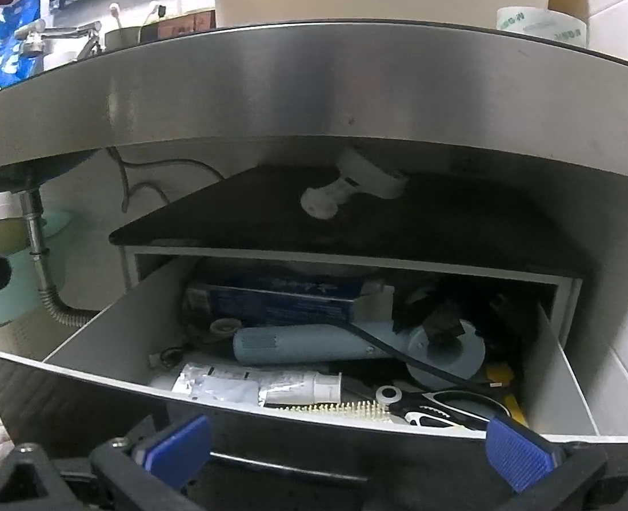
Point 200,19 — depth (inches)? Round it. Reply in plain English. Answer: From where the picture was taken, point 200,19 is about 19 in away.
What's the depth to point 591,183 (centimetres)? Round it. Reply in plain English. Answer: The estimated depth of point 591,183 from the camera is 36 cm.
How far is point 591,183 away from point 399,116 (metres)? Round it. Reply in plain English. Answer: The 3D distance between point 591,183 and point 399,116 comes to 0.26 m.
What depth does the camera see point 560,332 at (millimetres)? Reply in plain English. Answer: The z-distance from the camera to point 560,332 is 351 mm.
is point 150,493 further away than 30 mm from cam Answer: Yep.
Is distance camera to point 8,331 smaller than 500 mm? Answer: Nope.
